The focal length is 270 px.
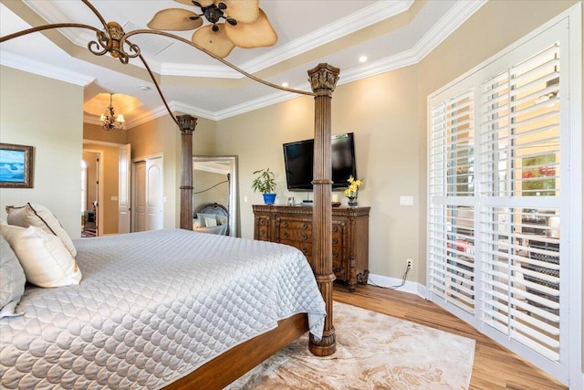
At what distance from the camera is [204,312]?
1253 millimetres

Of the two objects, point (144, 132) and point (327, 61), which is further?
point (144, 132)

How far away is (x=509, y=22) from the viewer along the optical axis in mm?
2025

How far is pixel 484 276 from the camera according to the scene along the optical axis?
2201 mm

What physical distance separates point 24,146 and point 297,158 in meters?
3.56

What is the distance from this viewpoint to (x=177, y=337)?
3.77 ft

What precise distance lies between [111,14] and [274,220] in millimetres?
3120

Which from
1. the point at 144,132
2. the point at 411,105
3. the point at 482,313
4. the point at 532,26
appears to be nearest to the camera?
the point at 532,26

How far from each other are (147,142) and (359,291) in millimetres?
5238

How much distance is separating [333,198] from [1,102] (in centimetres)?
431

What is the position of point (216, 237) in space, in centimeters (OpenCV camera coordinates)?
(-68, 38, 243)

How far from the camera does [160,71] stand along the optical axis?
4164mm

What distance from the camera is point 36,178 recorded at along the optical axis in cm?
348

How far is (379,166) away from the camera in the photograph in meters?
3.42

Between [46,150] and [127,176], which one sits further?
[127,176]

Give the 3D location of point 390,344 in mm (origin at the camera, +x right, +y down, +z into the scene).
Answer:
(749, 1143, 2041)

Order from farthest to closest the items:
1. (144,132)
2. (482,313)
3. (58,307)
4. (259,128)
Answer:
(144,132) > (259,128) > (482,313) > (58,307)

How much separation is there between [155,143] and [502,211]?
5.78 metres

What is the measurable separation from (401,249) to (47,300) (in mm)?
3201

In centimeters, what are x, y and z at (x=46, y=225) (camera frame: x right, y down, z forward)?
(-132, 16, 144)

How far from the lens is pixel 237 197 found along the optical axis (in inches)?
200

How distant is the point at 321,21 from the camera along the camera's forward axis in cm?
304

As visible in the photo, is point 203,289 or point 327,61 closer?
point 203,289
